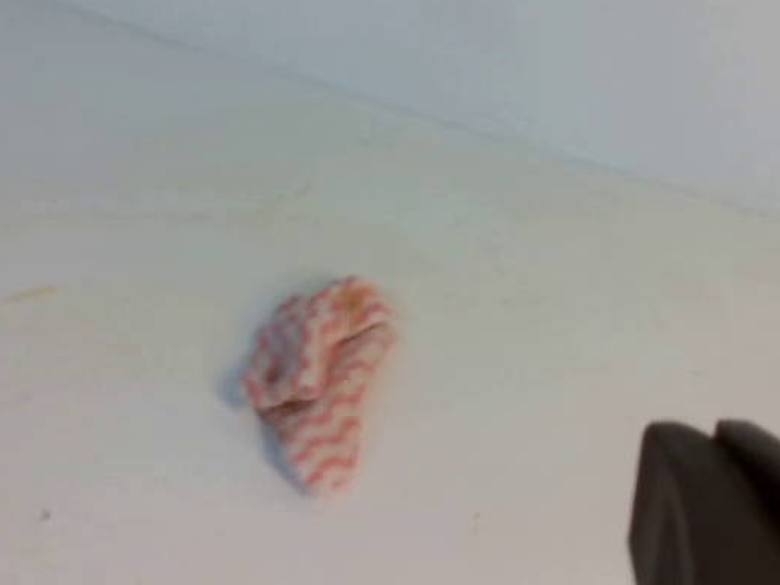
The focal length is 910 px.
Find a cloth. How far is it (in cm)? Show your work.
Pixel: (325, 343)
Opposite edges: (250, 359), (367, 395)
Size in pixels = √((367 - 250)² + (395 - 359)²) = 122 px
Physical size ≈ 6.6 cm
Distance = focal length × physical size / size in pixels = 910 × 6.6 / 122 = 49.2 cm
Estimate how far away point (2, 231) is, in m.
0.549
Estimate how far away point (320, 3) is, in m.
0.655
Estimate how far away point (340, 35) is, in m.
0.663
